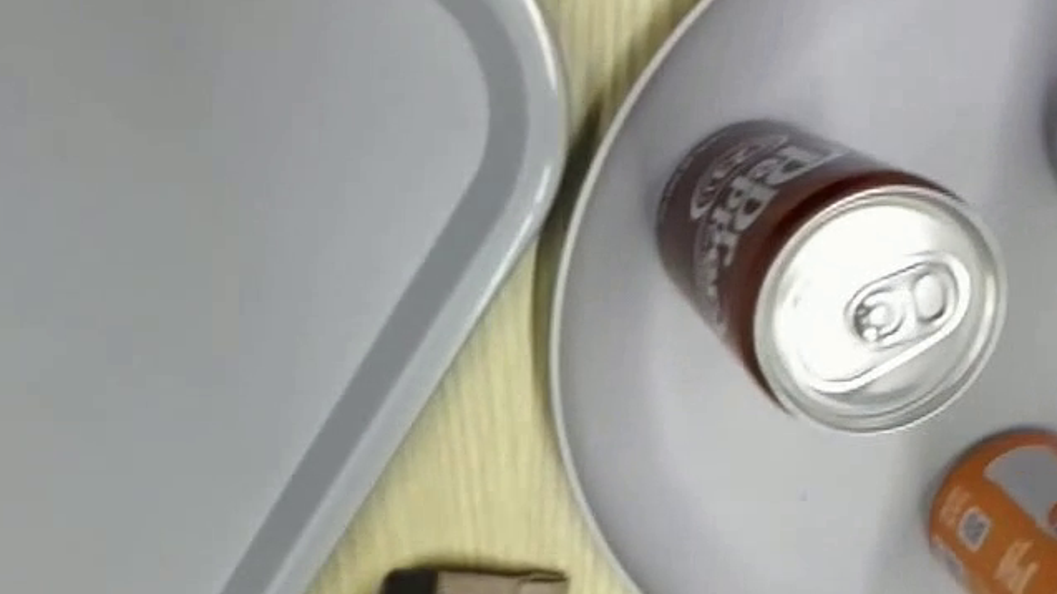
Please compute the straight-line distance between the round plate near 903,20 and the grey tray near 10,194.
~24.6 centimeters
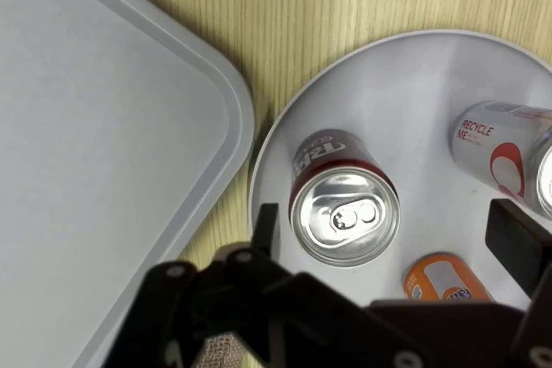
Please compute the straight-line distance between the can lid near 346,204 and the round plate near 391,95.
~12.1 centimeters
